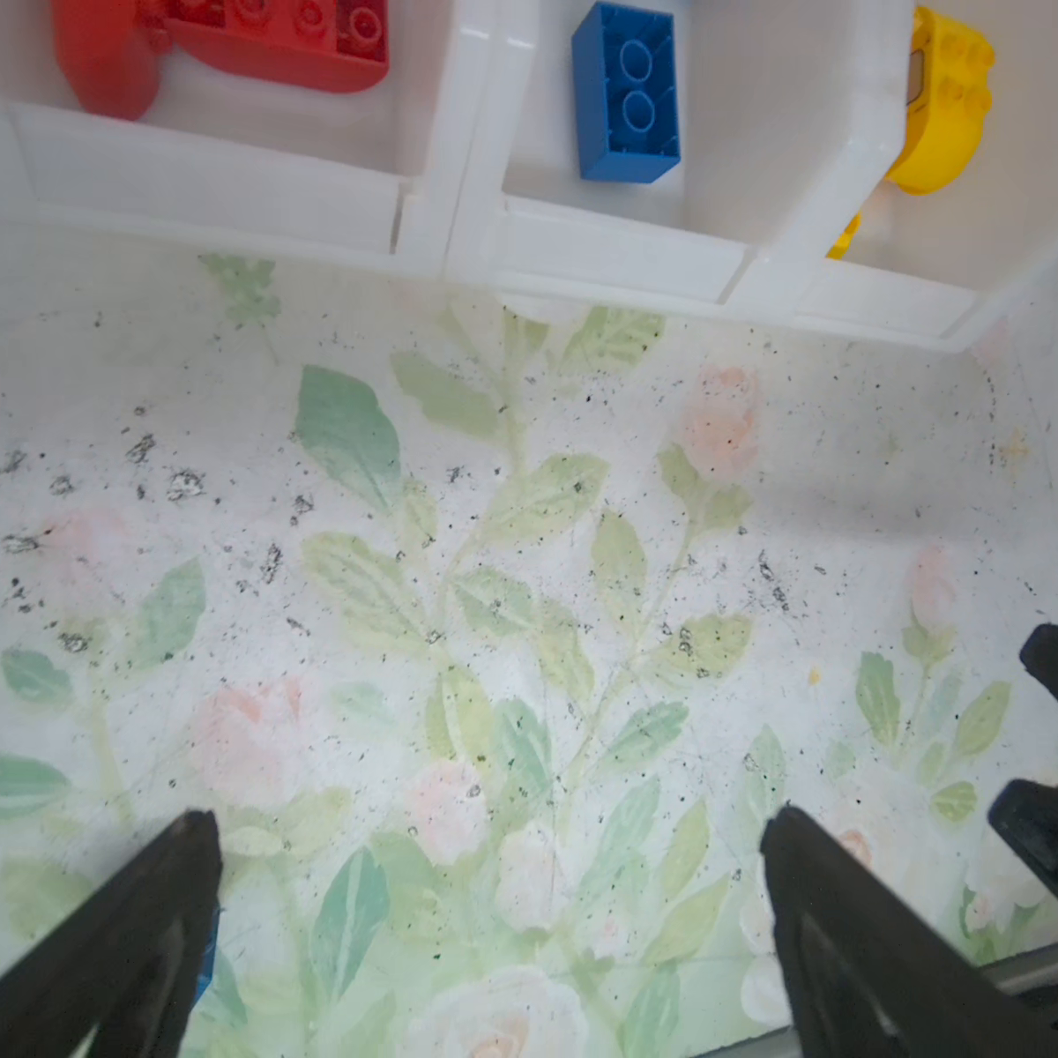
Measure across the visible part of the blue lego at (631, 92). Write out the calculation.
Physical span ≈ 3.7 cm
Endpoints: (575, 95), (676, 90)
Apparent span = sqrt((676 - 575)^2 + (95 - 90)^2) = 101 px
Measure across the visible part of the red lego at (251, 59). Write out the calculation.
Physical span ≈ 8.9 cm
Endpoints: (56, 59), (388, 59)
Apparent span = 388 - 56 = 332 px
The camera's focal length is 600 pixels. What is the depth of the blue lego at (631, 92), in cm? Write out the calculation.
Depth = focal length * physical span / apparent span = 600 * 3.7 / 101 = 22.0 cm
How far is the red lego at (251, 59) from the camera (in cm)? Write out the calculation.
Depth = focal length * physical span / apparent span = 600 * 8.9 / 332 = 16.1 cm
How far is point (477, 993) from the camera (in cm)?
24.1
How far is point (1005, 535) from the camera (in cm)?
33.2
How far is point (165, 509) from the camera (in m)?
0.192
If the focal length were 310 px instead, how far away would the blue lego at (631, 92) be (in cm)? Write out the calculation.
Depth = focal length * physical span / apparent span = 310 * 3.7 / 101 = 11.4 cm
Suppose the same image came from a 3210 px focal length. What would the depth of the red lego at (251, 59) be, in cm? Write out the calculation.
Depth = focal length * physical span / apparent span = 3210 * 8.9 / 332 = 86.1 cm
